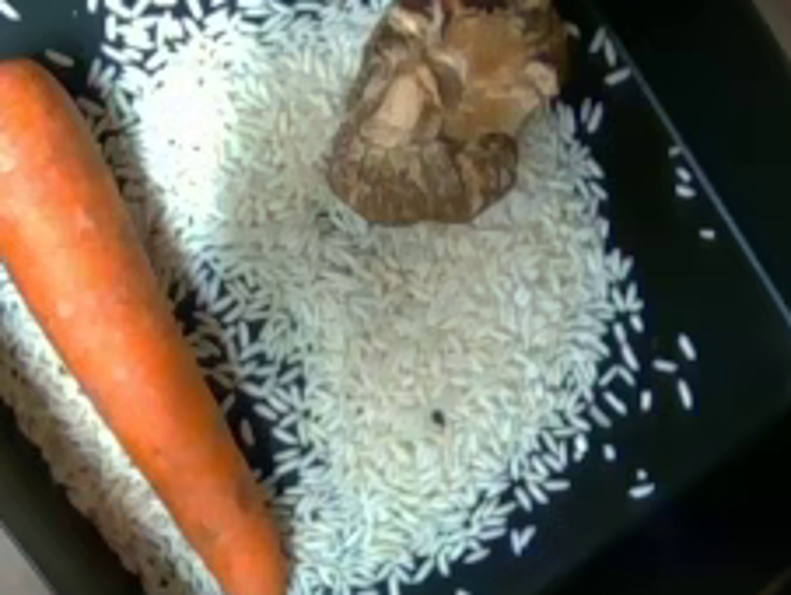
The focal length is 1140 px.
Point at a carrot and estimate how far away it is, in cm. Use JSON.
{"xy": [19, 138], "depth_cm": 22.6}
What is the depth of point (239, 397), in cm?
26.4
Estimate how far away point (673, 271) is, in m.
0.28
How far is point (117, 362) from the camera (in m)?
0.24
